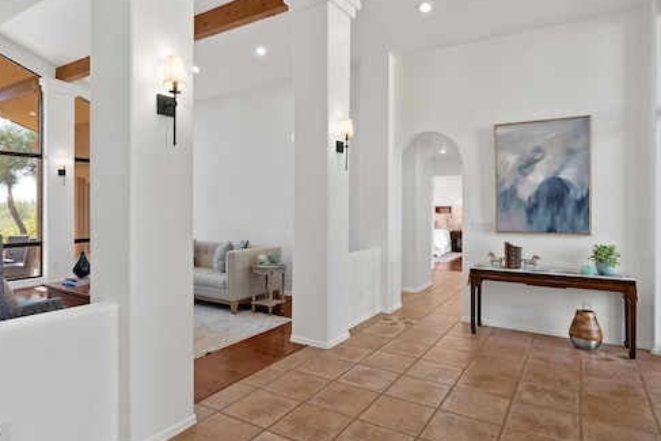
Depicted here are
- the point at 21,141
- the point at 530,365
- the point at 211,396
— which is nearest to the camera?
the point at 211,396

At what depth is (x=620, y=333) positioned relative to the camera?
4238 mm

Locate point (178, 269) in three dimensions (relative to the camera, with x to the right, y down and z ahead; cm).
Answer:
(-91, 29, 247)

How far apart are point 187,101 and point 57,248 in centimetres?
607

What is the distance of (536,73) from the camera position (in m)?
4.62

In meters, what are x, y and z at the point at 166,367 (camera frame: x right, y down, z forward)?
(-0.95, 0.84, 2.40)

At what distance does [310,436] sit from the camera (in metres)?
2.47

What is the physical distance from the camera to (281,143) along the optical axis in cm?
648

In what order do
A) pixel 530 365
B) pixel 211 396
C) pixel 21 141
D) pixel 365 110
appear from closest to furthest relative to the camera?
pixel 211 396, pixel 530 365, pixel 365 110, pixel 21 141

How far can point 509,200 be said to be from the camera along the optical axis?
473cm

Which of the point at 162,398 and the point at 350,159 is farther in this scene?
the point at 350,159

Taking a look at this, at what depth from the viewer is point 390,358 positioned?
148 inches

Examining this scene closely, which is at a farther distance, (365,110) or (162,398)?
(365,110)

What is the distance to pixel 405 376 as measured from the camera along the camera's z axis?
11.1 feet

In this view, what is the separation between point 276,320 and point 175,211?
2896 mm

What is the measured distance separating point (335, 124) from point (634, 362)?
3.39 metres

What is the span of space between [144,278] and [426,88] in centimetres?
423

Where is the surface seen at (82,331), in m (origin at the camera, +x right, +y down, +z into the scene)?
(-1.26, 0.56, 2.09)

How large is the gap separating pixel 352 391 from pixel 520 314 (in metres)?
2.52

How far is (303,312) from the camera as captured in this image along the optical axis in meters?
4.13

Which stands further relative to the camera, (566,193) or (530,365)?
(566,193)

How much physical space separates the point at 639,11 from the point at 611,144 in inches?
50.3

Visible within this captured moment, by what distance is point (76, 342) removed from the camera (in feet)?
6.80
